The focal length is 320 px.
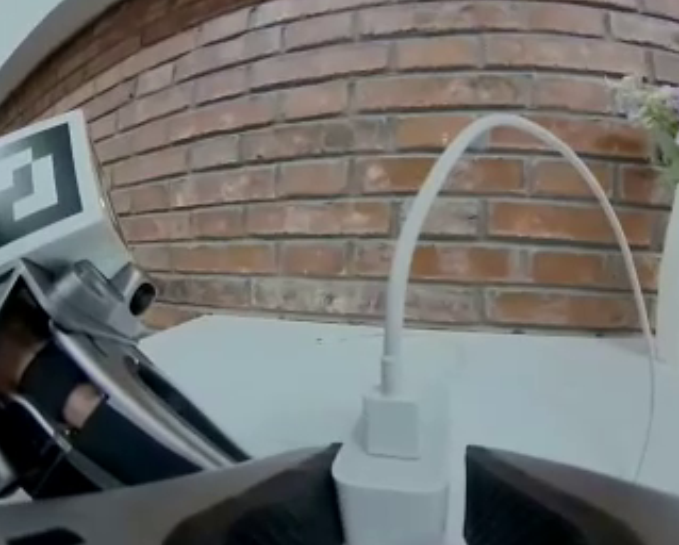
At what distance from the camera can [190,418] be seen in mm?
159

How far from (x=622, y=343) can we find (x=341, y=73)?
0.555 metres

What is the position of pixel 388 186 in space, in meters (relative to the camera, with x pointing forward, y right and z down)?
(0.441, 0.066, -0.121)

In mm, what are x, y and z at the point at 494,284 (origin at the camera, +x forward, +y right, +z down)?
(401, 209, 15)

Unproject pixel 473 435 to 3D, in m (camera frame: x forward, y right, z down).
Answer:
(0.211, 0.098, 0.124)

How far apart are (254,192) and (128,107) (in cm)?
40.6

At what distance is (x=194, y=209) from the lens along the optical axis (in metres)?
0.575

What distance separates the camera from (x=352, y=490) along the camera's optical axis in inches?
2.93

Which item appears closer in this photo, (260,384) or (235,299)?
(260,384)

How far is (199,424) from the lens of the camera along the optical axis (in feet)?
0.515

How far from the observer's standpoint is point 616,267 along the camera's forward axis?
1.097 feet

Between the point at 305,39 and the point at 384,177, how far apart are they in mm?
266

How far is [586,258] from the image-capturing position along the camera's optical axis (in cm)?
35.0

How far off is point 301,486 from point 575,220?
1.445ft

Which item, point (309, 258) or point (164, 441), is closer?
point (164, 441)

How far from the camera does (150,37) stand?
23.04 inches

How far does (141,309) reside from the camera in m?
0.160

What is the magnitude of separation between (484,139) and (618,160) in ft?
0.613

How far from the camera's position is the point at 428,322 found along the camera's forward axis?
1.454 feet

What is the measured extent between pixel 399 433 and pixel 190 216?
1.954ft

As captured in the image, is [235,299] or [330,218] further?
[235,299]
